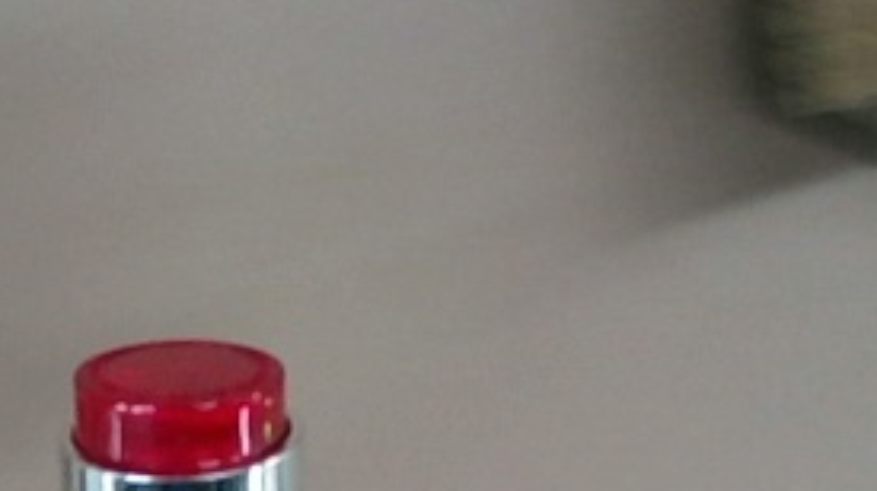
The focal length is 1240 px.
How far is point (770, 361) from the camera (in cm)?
46.6
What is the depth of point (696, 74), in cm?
42.3
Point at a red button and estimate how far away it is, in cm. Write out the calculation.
Pixel: (189, 403)
Edge pixels: (78, 409), (285, 409)
Size in the image = 285 - 78 = 207 px
Actual size ≈ 2.4 cm
Distance from the camera = focal length · actual size / size in the image = 1240 · 2.4 / 207 = 14.4 cm
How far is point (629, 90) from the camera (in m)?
0.422
